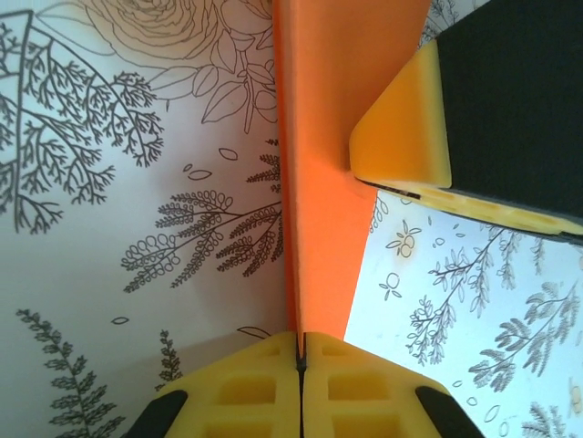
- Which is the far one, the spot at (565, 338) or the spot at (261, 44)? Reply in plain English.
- Between the spot at (565, 338) and the spot at (261, 44), the one lying at greater depth is the spot at (565, 338).
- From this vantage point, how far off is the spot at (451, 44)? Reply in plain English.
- The spot at (451, 44) lies at roughly 7.9 cm from the camera.
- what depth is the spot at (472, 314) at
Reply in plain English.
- The range from the camera to the spot at (472, 314) is 14.7 cm.
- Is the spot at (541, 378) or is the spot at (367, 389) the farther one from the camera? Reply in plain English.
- From the camera's viewpoint, the farther of the spot at (541, 378) and the spot at (367, 389) is the spot at (541, 378).
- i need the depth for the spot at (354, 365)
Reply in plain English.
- The distance from the camera to the spot at (354, 365) is 7.2 cm.
